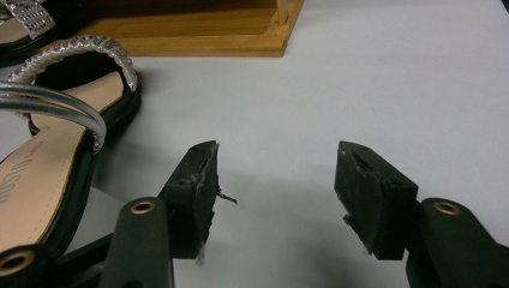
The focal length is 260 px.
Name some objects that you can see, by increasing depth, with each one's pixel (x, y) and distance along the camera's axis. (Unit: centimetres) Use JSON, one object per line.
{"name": "black sandal", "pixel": [76, 90], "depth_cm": 21.8}
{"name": "wooden shoe rack", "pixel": [145, 28], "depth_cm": 29.8}

